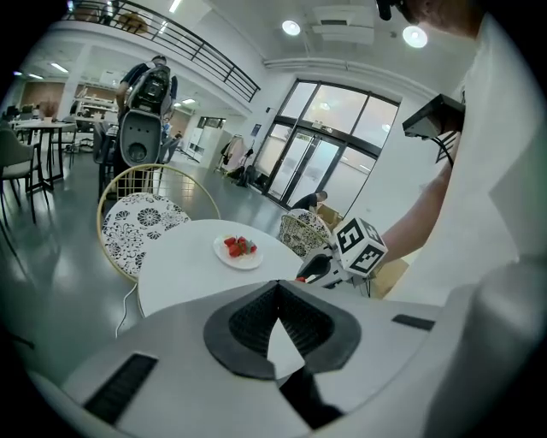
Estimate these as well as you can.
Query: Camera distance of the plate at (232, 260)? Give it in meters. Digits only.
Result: 0.32
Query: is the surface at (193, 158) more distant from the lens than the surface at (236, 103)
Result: Yep
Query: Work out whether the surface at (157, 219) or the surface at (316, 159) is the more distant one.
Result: surface at (316, 159)
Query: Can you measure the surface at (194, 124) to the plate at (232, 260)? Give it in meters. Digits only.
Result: 6.57
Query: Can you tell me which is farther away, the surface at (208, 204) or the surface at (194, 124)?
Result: surface at (194, 124)
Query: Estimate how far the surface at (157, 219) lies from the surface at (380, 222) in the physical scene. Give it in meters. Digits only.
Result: 3.65
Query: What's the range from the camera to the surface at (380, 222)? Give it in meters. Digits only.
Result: 2.53
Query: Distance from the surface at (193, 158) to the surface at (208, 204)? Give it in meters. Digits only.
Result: 3.68
